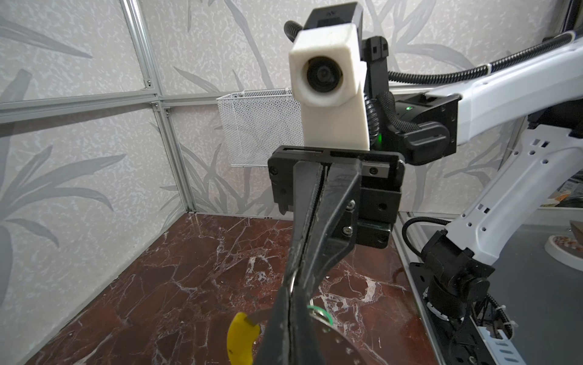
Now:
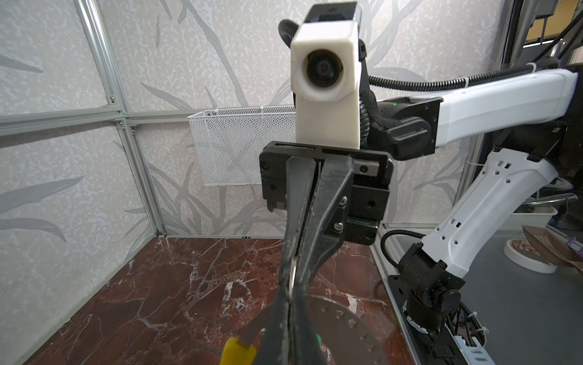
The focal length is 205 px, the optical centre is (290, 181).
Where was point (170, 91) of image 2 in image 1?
[200, 74]
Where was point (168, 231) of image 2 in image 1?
[197, 208]
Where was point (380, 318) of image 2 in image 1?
[398, 302]
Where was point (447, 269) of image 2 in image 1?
[475, 257]
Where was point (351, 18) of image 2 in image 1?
moved
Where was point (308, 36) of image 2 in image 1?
moved
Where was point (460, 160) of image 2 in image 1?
[500, 146]
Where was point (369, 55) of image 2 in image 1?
[402, 32]
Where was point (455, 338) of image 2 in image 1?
[478, 328]
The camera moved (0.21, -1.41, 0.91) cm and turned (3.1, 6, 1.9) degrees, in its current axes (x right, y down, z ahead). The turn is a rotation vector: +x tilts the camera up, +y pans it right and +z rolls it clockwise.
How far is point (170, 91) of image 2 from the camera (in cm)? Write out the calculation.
Same point in image 1: (200, 74)
Lens distortion: small, but non-square pixels can throw off triangulation
Depth ≈ 59.2 cm
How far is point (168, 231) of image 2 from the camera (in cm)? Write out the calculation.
Same point in image 1: (197, 208)
Lens distortion: small
Without the rotation = (197, 208) rotated by (-3.1, -6, -1.9) degrees = (170, 225)
Disparity in y = 225 − 231 = -6 px, too small to triangulate
Depth ≈ 77.2 cm
